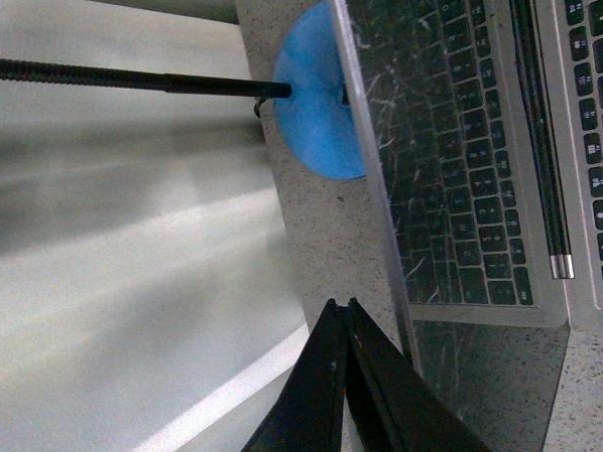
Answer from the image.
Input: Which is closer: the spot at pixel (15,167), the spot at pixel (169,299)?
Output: the spot at pixel (15,167)
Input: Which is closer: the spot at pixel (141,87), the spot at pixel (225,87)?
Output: the spot at pixel (141,87)
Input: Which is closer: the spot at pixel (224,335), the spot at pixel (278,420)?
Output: the spot at pixel (278,420)
